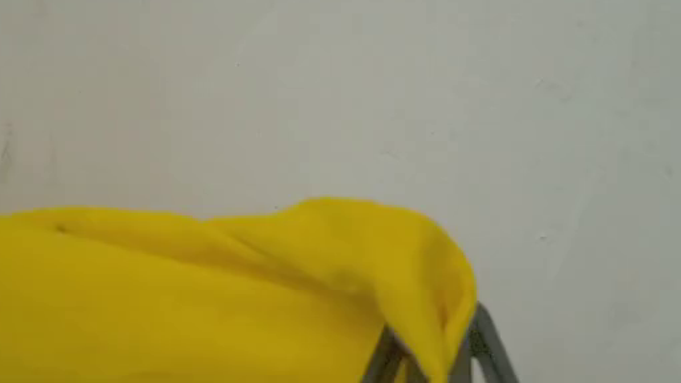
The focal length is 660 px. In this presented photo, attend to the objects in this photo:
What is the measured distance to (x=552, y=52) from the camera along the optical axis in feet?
0.747

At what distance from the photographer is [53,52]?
0.868ft

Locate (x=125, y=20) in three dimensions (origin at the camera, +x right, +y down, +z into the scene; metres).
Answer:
(-0.076, -0.061, 0.255)

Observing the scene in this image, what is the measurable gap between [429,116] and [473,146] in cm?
2.0

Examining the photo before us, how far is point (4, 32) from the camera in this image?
26.6 centimetres

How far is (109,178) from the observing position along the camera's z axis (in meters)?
0.279

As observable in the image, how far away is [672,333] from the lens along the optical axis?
0.832ft

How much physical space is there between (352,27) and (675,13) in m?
0.113

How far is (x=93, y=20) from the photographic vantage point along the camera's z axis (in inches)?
10.14

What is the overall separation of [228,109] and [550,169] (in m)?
0.124

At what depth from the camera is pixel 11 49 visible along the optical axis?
26.8 centimetres

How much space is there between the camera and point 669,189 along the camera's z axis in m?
0.234

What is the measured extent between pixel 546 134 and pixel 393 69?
0.201 feet

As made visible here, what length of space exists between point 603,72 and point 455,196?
71 mm

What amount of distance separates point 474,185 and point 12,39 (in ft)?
0.593

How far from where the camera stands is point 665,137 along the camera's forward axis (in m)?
0.229

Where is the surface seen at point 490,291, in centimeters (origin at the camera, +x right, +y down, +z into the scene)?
(6.2, 4.1, 26.3)

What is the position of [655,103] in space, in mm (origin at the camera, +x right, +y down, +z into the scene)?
(114, -33, 226)
